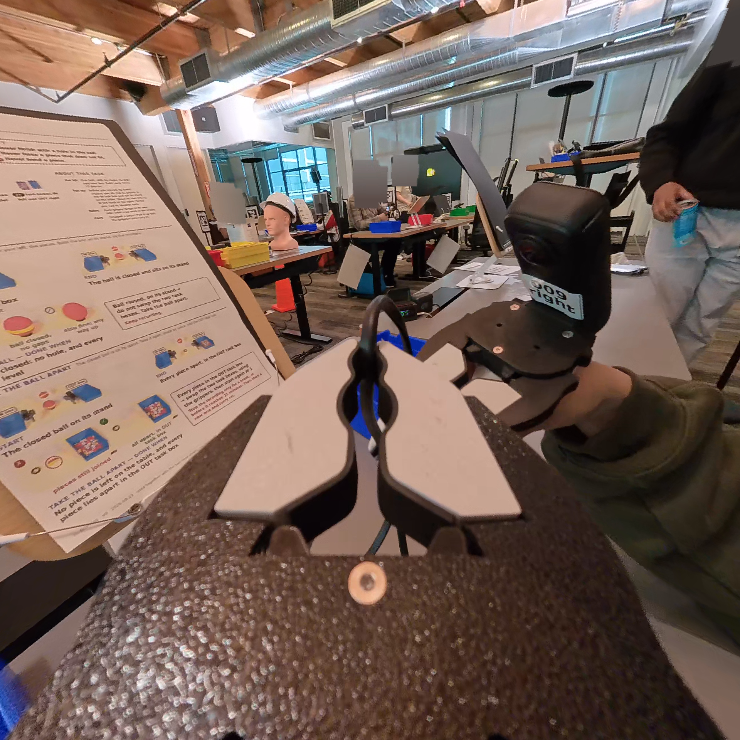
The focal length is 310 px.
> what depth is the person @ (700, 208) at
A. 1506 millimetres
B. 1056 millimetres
B
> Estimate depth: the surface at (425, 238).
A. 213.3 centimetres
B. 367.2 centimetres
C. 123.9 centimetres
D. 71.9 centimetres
B
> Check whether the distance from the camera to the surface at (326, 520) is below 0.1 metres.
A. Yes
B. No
A
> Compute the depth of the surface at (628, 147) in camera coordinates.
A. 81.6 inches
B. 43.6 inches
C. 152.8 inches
A
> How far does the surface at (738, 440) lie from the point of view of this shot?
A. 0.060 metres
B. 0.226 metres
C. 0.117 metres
B
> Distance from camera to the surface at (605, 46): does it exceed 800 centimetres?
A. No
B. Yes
A
